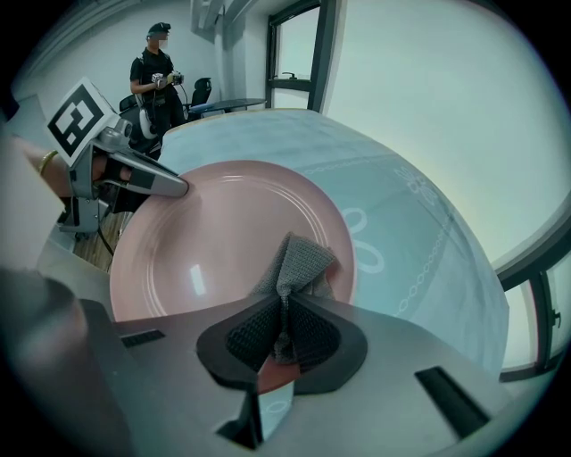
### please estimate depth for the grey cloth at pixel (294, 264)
The depth is 11.0 centimetres.

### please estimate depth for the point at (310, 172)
The depth is 23.7 centimetres.

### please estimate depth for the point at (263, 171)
The depth is 18.5 centimetres.

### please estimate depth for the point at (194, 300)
The depth is 11.3 centimetres.

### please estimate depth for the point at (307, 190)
The depth is 17.1 centimetres.

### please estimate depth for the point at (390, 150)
The depth is 39.5 centimetres.

